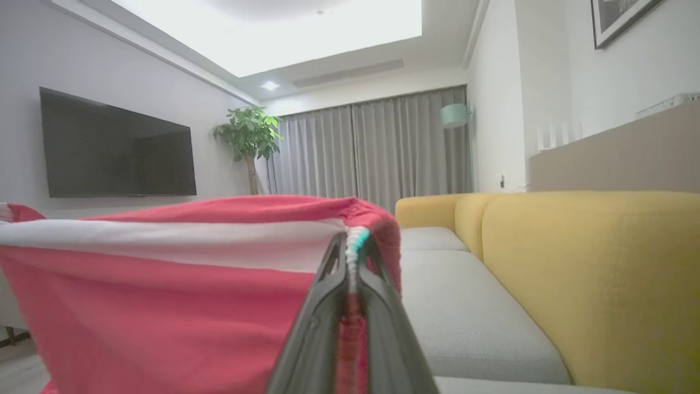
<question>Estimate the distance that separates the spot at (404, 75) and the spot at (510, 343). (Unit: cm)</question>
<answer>382.2</answer>
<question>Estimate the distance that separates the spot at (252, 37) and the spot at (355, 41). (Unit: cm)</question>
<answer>105.2</answer>
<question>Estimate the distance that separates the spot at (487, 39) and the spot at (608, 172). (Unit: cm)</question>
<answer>204.8</answer>
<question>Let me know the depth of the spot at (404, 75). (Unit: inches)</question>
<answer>145.0</answer>
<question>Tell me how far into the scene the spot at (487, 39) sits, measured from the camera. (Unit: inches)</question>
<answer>92.4</answer>
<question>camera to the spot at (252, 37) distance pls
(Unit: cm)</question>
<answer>263.7</answer>
